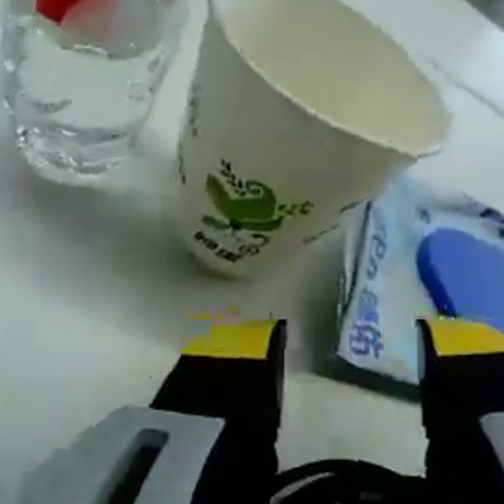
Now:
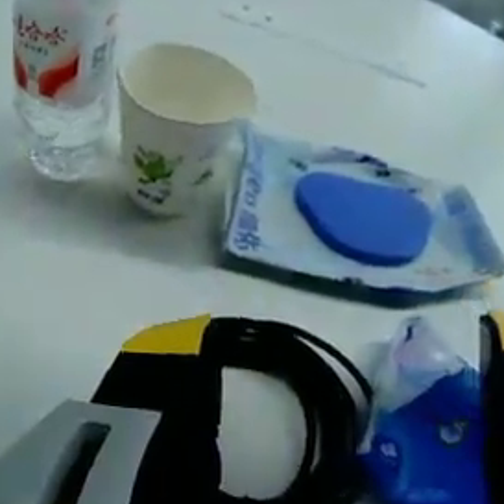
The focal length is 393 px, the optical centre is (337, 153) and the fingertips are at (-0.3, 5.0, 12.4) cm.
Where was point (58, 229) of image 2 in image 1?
[60, 267]
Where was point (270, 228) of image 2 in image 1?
[390, 313]
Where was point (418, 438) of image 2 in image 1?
out of view
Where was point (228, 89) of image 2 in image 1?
[392, 91]
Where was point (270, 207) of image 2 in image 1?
[391, 279]
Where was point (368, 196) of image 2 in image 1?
[493, 266]
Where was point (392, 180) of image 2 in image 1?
out of view
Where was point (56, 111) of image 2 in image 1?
[70, 57]
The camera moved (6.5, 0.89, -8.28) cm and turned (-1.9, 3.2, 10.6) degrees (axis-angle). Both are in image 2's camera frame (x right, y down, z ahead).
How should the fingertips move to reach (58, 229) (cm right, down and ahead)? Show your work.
Same point in image 1: (60, 267)
Lens distortion: too large to triangulate
Depth ≈ 17.1 cm
Right of the camera ≈ -15.2 cm
Down from the camera ≈ 4.2 cm
From the fingertips = (right, down, depth) - fingertips = (-15.2, 4.2, 17.1) - (-0.3, 5.0, 12.4) = (-14.9, -0.8, 4.7) cm
Would the fingertips close on that exact spot? no
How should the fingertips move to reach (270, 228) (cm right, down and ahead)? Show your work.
Same point in image 1: (390, 313)
Lens distortion: large, but it mostly cancels out here
Corrected for the turn = (390, 313) rotated by (1.9, -3.2, -10.6) degrees = (394, 287)
Parallax in x = 394 - 270 = 124 px
Pixels from centre = 394 - 337 = 57 px
Depth = (focal length × move right - pixels from centre × move ahead) / parallax = (393 × 6.5 - 57 × (-8.28)) / 124 = (2554.5 - (-471.96)) / 124 = 3026.46 / 124 = 24.4 cm
Right of the camera = (x - centre x) × depth / focal length = (270 - 337) × 24.4 / 393 = -4.2 cm
Down from the camera = (y - centre y) × depth / focal length = (228 - 153) × 24.4 / 393 = 4.7 cm
From the fingertips = (right, down, depth) - fingertips = (-4.2, 4.7, 24.4) - (-0.3, 5.0, 12.4) = (-3.9, -0.3, 12.0) cm
Would the fingertips close on that exact spot? no
